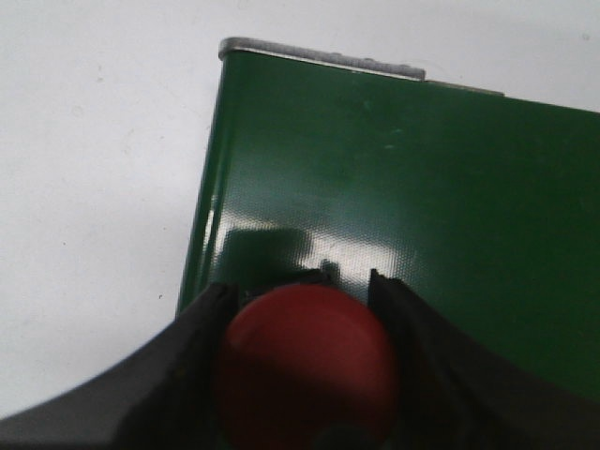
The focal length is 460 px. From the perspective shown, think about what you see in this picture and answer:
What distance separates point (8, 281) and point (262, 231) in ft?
0.481

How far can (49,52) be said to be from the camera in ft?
0.800

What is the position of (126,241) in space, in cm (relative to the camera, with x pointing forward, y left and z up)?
(23.6, 8.9, -1.9)

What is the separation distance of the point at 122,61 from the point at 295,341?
205 mm

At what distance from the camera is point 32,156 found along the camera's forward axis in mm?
238

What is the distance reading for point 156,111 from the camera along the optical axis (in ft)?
0.801

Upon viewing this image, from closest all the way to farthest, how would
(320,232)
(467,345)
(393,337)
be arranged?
1. (467,345)
2. (393,337)
3. (320,232)

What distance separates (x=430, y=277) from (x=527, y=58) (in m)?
0.158

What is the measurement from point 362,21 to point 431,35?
39mm

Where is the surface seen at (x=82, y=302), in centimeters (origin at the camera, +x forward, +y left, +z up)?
(23.2, 10.9, -4.9)

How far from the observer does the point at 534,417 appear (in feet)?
0.206

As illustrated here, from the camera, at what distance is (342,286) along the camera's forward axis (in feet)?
0.564

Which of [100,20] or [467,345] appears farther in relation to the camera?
[100,20]

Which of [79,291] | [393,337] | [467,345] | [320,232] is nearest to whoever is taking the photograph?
[467,345]

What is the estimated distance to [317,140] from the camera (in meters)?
0.176

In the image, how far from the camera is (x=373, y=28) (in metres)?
0.255

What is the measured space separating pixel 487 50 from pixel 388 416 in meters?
0.225

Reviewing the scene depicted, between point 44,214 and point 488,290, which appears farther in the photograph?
point 44,214

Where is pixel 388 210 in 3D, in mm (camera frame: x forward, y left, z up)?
(176, -34, -2)

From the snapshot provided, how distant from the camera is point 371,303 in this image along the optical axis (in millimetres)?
128

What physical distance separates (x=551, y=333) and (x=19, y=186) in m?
0.252

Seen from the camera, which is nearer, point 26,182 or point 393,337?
point 393,337

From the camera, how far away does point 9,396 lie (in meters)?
0.226
